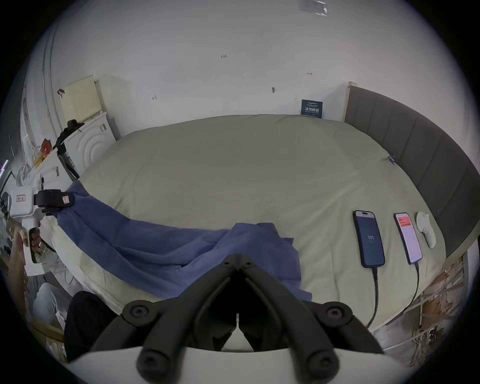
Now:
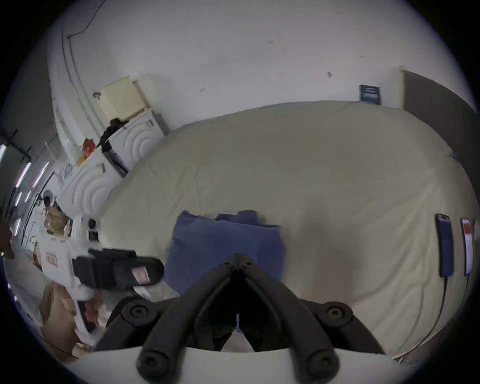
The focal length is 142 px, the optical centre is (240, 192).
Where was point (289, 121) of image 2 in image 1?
[223, 133]
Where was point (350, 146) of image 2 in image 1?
[269, 155]
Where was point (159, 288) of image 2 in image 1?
[101, 277]
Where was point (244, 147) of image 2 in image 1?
[177, 157]
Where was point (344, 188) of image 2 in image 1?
[249, 191]
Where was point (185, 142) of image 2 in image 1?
[131, 149]
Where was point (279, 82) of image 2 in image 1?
[225, 95]
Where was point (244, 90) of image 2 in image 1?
[192, 101]
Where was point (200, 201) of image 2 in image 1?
[134, 203]
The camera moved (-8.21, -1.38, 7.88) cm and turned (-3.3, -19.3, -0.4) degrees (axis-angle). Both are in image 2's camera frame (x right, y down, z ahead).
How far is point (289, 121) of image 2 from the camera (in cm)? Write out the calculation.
In image 1: (223, 133)
Lens distortion: too large to triangulate
Depth: about 55.5 cm
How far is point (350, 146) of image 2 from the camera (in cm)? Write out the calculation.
In image 1: (269, 155)
Lens distortion: too large to triangulate
Depth: about 32.8 cm
